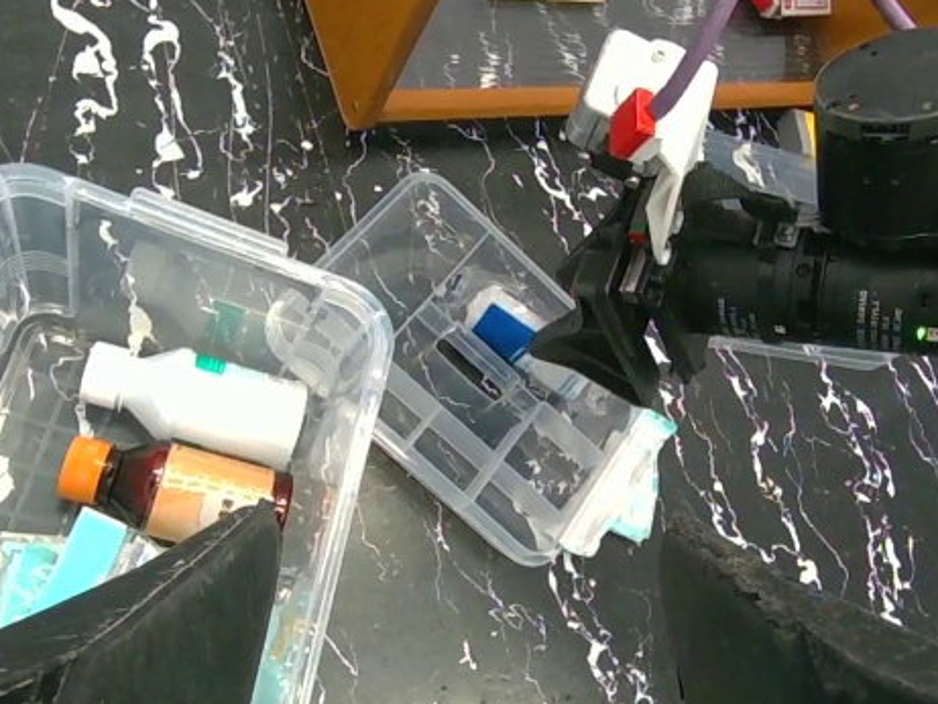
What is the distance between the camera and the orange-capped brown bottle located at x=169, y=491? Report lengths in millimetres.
350 mm
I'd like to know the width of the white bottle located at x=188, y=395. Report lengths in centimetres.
4.1 cm
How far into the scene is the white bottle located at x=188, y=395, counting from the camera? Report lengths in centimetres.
36.7 cm
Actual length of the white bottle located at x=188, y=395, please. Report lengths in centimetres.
10.1 cm
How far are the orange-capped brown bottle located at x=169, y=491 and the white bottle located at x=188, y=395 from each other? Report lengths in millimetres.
46 mm
